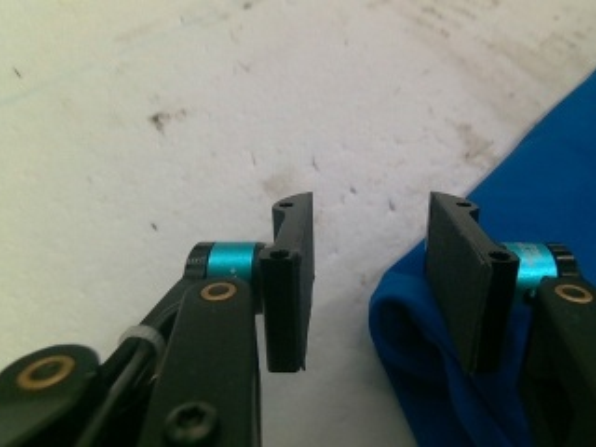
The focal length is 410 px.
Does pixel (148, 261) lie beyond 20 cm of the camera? nope
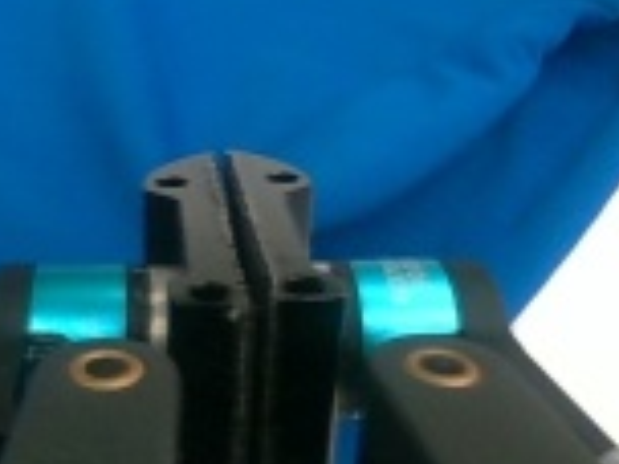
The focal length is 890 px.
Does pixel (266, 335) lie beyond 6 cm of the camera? yep
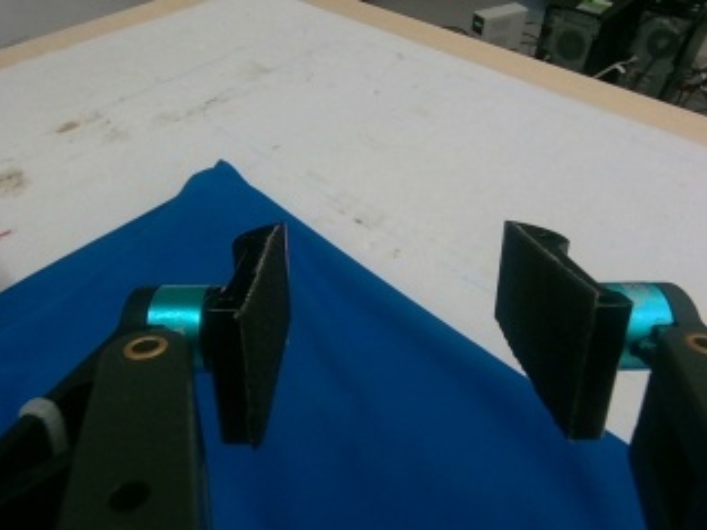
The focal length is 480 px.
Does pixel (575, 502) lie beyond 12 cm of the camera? yep
